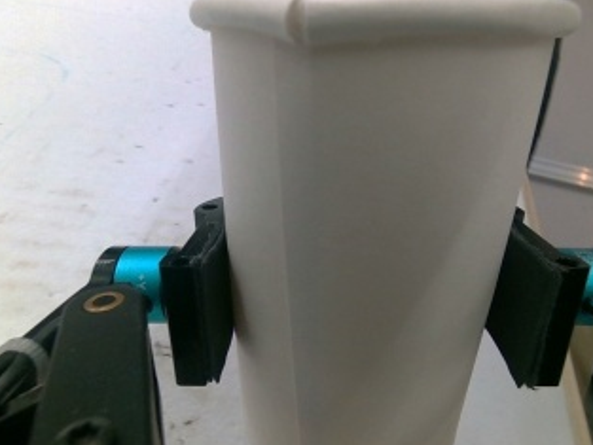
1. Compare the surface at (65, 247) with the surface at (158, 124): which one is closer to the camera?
Of the surface at (65, 247) and the surface at (158, 124), nearest the camera position is the surface at (65, 247).
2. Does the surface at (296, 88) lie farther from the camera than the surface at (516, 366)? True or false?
false
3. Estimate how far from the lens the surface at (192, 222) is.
The estimated depth of the surface at (192, 222) from the camera is 211 millimetres.
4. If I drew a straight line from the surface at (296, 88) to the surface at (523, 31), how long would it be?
The 3D distance between the surface at (296, 88) and the surface at (523, 31) comes to 32 millimetres.
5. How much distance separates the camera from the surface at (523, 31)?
The range from the camera to the surface at (523, 31) is 54 millimetres.
